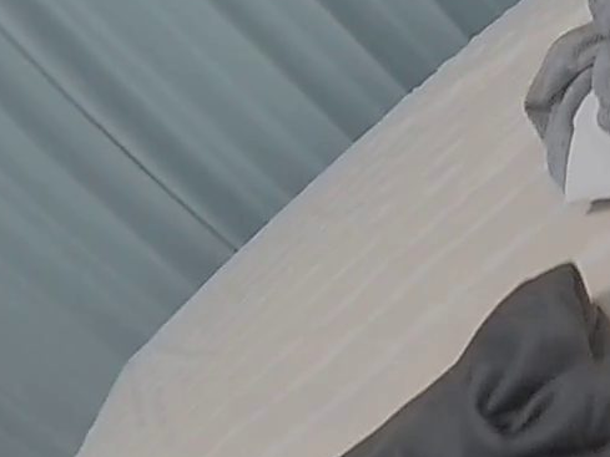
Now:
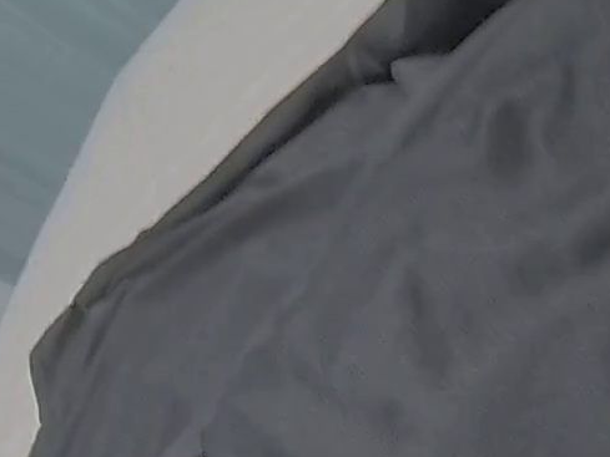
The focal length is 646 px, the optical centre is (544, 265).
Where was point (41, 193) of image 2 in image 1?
out of view
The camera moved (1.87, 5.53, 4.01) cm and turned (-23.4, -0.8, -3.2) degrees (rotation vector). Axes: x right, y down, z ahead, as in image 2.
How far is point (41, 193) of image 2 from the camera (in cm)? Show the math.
Match in image 1: out of view, so can't triangulate
Depth ≈ 178.1 cm
